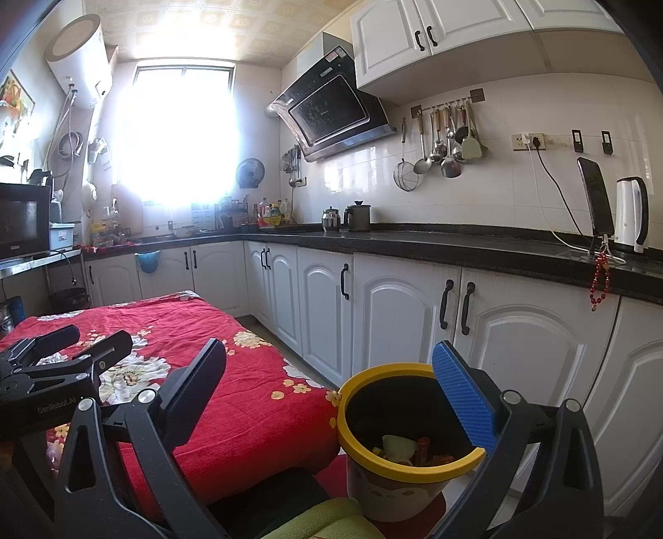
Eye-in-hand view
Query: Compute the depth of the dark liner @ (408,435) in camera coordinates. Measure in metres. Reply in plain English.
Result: That's 0.469 m.
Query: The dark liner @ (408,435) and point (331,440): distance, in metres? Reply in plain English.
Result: Around 0.291 m, point to point.
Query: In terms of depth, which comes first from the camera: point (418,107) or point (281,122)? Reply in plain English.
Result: It looks like point (418,107) is nearer.
